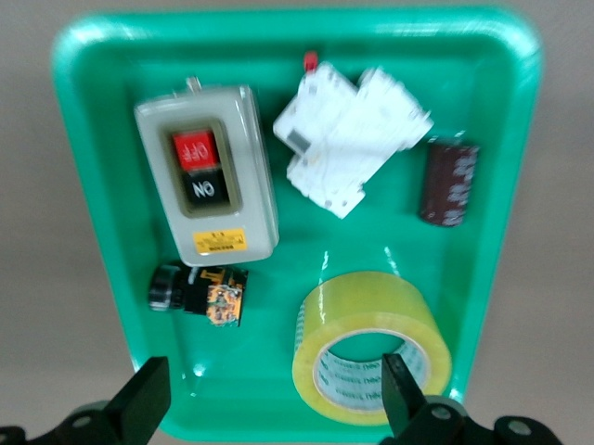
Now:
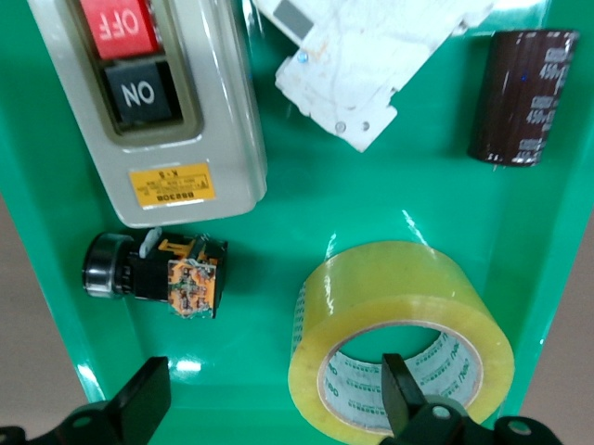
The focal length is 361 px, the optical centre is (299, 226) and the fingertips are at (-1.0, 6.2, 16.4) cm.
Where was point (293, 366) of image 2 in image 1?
[296, 361]
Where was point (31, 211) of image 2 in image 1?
[116, 252]
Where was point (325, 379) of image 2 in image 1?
[318, 371]
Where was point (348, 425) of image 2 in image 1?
[335, 406]
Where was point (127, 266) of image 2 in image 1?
[179, 289]
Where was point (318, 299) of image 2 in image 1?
[314, 313]
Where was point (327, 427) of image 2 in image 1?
[319, 407]
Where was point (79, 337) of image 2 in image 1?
[140, 339]
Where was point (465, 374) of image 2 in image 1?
[420, 368]
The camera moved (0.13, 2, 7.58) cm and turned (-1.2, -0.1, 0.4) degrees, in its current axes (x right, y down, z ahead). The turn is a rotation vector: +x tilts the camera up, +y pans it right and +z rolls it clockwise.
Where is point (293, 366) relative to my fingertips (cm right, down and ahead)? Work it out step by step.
In image 1: (296, 361)
Lens distortion: small, but the parallax is too slight for a reliable depth
Depth ≈ 17.5 cm
Right of the camera = (x - centre x) · depth / focal length = (293 - 299) · 17.5 / 361 = -0.3 cm
Down from the camera = (y - centre y) · depth / focal length = (366 - 226) · 17.5 / 361 = 6.8 cm
Offset = (right, down, depth) - fingertips = (-0.3, 6.8, 17.5) - (-1.0, 6.2, 16.4) = (0.7, 0.6, 1.1) cm
Between the fingers? maybe
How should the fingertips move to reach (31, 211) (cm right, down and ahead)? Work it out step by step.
In image 1: (116, 252)
Lens distortion: small
Without the rotation = (116, 252) rotated by (1.2, 0.1, -0.4) degrees = (117, 246)
Parallax in x = 117 - 31 = 86 px
Pixels from centre = 117 - 299 = -182 px
Depth = (focal length · move right - pixels from centre · move ahead) / parallax = (361 · 0.13 - (-182) · 7.58) / 86 = (46.93 - (-1379.56)) / 86 = 1426.49 / 86 = 16.6 cm
Right of the camera ≈ -12.5 cm
Down from the camera ≈ -0.7 cm
Offset = (right, down, depth) - fingertips = (-12.5, -0.7, 16.6) - (-1.0, 6.2, 16.4) = (-11.5, -6.9, 0.2) cm
Between the fingers? no
